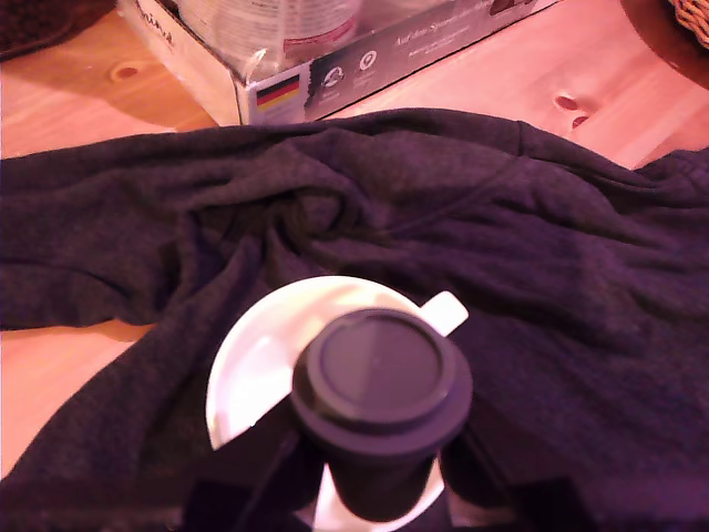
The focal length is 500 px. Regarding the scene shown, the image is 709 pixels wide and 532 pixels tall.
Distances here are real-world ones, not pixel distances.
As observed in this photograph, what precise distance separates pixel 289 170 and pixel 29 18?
194 millimetres

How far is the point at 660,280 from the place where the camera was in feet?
0.874

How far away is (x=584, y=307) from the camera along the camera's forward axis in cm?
25.7

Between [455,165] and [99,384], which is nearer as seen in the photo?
[99,384]

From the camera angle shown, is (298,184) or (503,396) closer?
(298,184)

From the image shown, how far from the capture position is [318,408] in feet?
0.266

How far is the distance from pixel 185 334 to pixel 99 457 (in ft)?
0.183

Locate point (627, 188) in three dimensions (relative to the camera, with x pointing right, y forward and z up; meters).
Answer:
(0.157, 0.294, 0.048)

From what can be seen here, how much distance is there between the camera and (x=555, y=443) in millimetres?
243

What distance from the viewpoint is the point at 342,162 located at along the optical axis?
246 mm

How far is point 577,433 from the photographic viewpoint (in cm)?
24.7

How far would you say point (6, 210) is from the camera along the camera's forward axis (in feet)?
0.759

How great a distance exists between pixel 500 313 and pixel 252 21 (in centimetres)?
18.8

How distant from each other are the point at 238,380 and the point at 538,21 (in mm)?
375

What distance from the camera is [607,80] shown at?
0.377 metres

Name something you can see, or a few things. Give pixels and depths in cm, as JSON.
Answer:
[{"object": "cup", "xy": [260, 345], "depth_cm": 16.3}, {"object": "dark capsule", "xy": [382, 382], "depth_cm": 8.3}]

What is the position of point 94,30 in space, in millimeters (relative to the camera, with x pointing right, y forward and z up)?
(-161, 308, 147)

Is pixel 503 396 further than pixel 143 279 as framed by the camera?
Yes
